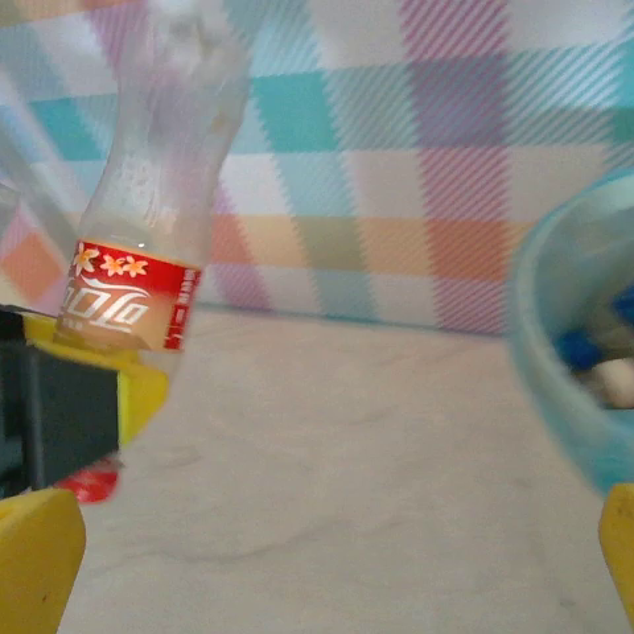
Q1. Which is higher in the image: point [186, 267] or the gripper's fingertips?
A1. point [186, 267]

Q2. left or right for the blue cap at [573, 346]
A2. right

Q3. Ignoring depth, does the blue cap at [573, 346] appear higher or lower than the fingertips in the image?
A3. higher

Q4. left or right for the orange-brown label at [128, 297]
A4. left

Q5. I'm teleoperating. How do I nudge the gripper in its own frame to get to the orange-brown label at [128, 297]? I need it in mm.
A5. left by 95 millimeters, then down by 24 millimeters, then forward by 149 millimeters

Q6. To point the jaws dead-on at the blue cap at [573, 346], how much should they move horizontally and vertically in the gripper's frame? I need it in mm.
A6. right by 184 millimeters, then down by 124 millimeters

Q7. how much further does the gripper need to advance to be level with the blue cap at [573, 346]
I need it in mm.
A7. ~283 millimeters

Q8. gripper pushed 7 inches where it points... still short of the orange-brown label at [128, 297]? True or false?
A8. false

